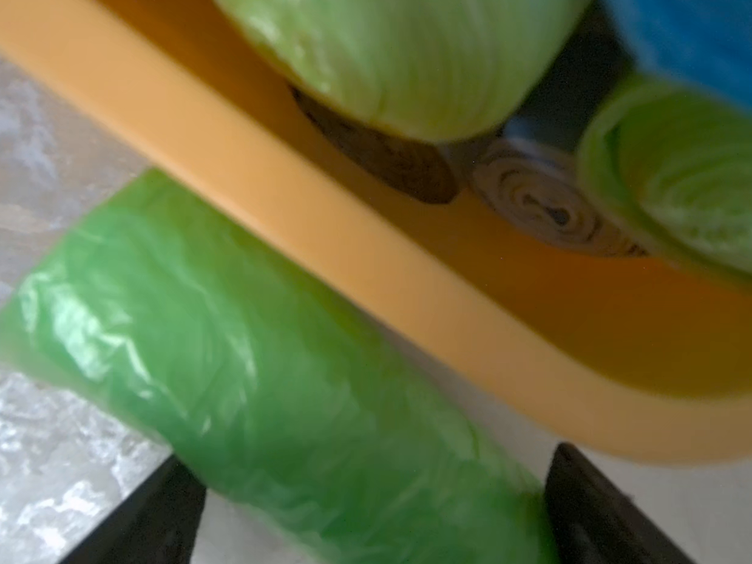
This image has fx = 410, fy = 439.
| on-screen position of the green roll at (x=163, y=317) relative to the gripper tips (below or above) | above |
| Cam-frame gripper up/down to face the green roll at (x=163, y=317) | up |
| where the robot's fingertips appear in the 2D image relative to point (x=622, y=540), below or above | above |
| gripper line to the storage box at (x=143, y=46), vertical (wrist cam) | up: 8.6 centimetres |
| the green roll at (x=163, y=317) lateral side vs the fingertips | left |
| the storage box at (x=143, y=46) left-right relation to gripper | left |
